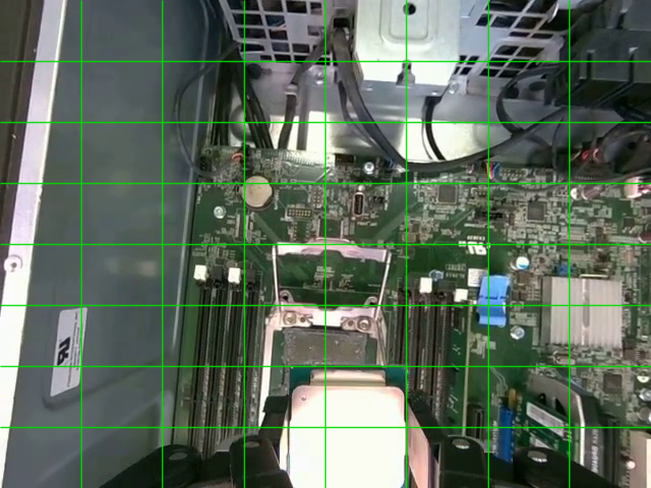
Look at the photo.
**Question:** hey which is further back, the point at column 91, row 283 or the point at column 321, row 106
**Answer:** The more distant is the point at column 321, row 106.

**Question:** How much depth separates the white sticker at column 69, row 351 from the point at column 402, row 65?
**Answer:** It's 3.9 centimetres deeper.

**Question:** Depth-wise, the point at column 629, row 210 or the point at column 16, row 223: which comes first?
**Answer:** The point at column 16, row 223 is nearer.

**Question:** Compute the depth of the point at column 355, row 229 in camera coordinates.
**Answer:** I'd estimate 26.0 centimetres.

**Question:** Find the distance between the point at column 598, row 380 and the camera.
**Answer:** Roughly 25.0 centimetres from the viewpoint.

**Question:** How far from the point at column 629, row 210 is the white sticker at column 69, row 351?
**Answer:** Around 31.8 centimetres, point to point.

